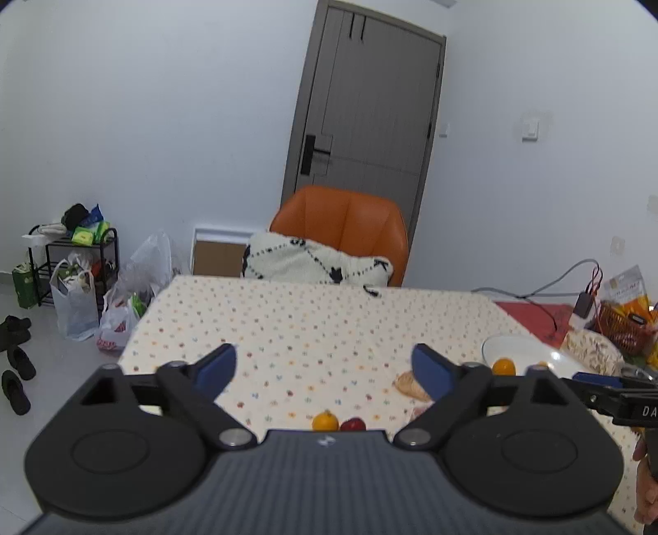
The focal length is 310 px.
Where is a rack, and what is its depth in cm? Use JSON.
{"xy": [81, 244], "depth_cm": 129.8}
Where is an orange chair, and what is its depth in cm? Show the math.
Pixel: (341, 222)
Edges: (290, 197), (408, 250)
Span in the image = sqrt((408 - 290)**2 + (250 - 197)**2) = 129 px
Physical span ~ 45.2 cm
Distance = focal length * physical span / span in the image = 310 * 45.2 / 129 = 108.6 cm
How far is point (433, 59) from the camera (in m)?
1.564
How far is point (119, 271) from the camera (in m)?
1.466
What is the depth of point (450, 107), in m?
1.567
